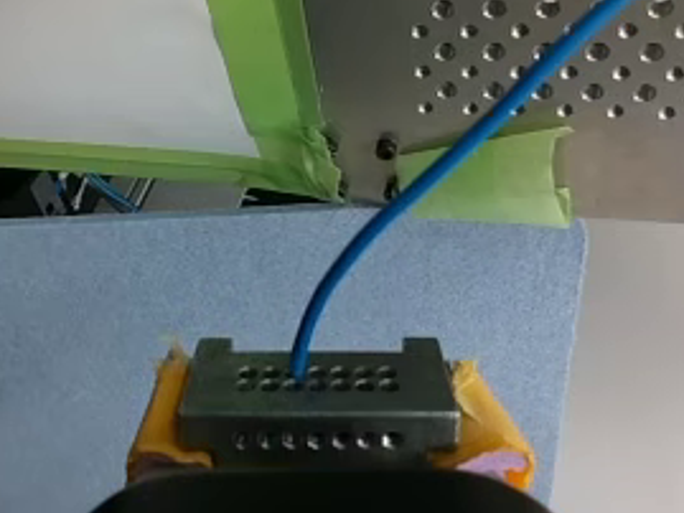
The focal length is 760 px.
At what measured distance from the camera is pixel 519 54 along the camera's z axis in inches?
12.80

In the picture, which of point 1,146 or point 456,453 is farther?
point 1,146

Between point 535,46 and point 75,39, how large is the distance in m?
0.218

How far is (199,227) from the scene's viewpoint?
0.428 meters

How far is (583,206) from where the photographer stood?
1.259 ft

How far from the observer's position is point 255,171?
0.425 meters

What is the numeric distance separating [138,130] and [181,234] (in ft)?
0.203

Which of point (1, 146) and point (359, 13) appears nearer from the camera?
point (359, 13)

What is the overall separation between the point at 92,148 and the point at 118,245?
5.9 centimetres

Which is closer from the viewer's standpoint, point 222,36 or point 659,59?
point 659,59

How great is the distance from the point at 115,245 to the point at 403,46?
206 millimetres

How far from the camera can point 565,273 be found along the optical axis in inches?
17.28

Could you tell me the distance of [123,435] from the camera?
57.4 cm

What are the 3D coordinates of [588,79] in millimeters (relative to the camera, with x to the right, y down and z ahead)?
(102, -73, 326)

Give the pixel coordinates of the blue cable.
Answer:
(474, 146)

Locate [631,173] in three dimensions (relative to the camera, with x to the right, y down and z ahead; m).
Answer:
(0.132, -0.038, 0.361)

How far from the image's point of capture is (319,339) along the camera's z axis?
494mm

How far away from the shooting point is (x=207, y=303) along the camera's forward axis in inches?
18.35
